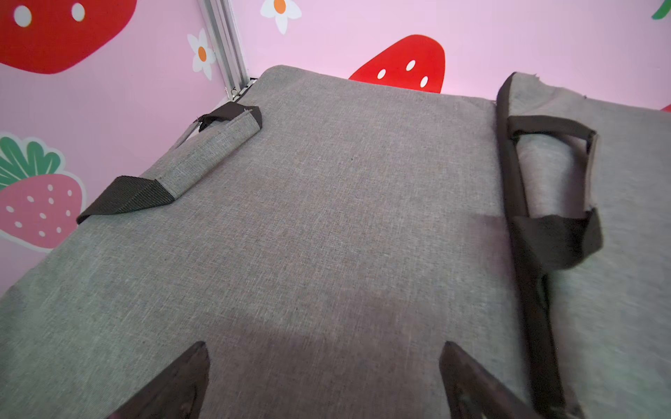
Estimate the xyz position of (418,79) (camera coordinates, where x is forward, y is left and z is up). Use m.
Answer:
(0.362, -0.142, 0.200)

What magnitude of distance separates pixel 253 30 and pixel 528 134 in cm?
40.6

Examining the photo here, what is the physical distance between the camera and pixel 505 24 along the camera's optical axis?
11.72 inches

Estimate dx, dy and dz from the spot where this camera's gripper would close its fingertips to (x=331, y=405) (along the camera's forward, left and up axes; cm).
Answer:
(1.5, -0.2, -3.2)

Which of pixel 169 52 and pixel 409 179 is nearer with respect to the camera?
pixel 409 179

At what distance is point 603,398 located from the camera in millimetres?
95

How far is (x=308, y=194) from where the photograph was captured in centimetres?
18.9

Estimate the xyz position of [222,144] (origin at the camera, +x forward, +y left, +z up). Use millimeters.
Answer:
(212, 95, 62)

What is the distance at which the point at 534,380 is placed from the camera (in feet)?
0.364

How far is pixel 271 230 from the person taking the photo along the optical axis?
16.9cm

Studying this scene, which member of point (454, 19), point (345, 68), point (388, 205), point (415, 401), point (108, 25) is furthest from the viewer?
point (345, 68)

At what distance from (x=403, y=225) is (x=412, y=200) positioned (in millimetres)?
25

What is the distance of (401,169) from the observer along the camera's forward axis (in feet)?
0.659

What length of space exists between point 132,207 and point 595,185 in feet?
1.075

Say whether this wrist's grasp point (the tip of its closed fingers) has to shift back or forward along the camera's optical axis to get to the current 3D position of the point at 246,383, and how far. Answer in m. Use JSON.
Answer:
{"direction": "forward", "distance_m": 0.021}

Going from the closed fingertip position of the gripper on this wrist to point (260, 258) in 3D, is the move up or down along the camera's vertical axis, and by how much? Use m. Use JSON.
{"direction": "up", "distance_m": 0.025}

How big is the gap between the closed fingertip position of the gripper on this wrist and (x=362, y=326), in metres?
0.040

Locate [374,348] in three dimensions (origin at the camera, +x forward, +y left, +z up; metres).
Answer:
(0.123, -0.025, -0.065)

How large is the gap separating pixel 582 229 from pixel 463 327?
0.086 m

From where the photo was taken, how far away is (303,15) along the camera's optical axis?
347 mm

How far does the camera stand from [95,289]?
146 mm

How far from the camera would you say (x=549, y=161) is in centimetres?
18.3

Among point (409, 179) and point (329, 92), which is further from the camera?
point (329, 92)

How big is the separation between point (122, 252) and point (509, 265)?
0.837 ft

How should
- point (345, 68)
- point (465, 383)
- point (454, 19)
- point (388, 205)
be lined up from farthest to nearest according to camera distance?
point (345, 68)
point (454, 19)
point (388, 205)
point (465, 383)

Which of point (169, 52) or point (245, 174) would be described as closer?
point (245, 174)

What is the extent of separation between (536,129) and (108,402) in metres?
0.345
